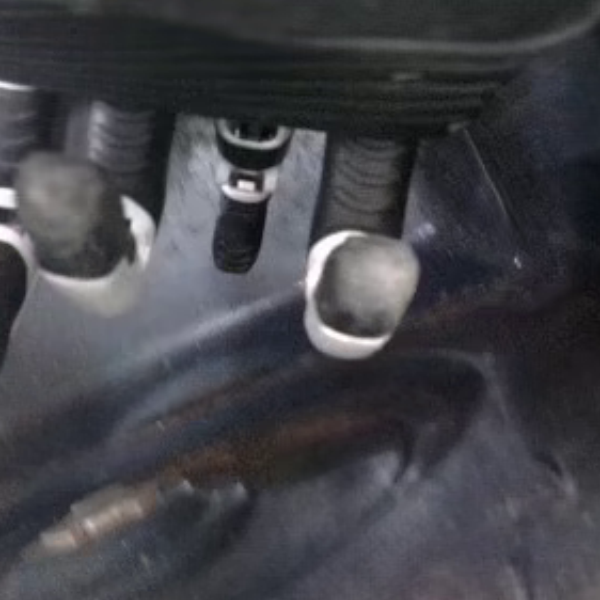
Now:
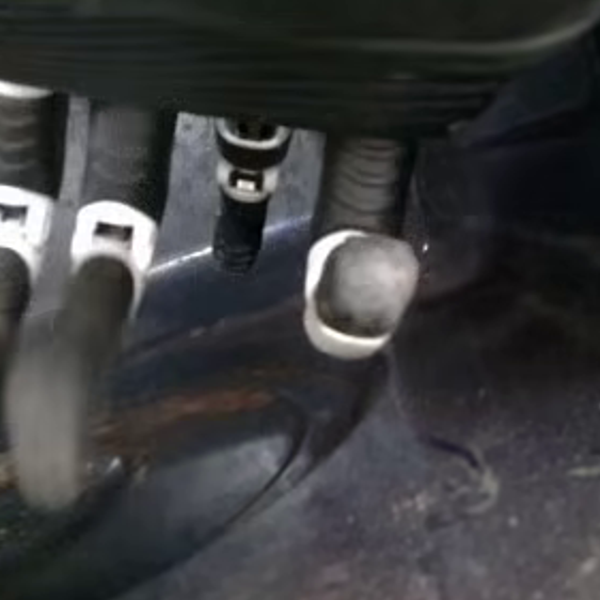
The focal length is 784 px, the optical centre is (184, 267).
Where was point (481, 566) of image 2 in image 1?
[557, 555]
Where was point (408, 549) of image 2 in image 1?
[500, 545]
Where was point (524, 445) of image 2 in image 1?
[598, 450]
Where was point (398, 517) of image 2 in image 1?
[491, 519]
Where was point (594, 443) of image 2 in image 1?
out of view
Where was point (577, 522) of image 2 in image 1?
out of view
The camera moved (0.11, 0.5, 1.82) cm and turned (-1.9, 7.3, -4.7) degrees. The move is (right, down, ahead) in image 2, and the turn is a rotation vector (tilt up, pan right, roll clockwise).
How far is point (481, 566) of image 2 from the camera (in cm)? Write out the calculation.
In image 1: (557, 555)
Lens distortion: too large to triangulate
Depth ≈ 7.1 cm
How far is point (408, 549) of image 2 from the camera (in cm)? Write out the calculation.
In image 1: (500, 545)
Lens distortion: too large to triangulate
Depth ≈ 8.1 cm
